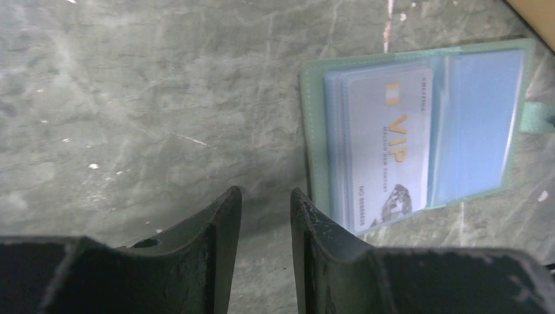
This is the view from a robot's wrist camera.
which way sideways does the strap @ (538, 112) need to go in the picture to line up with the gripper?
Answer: Left
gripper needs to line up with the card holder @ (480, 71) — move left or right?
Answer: Right
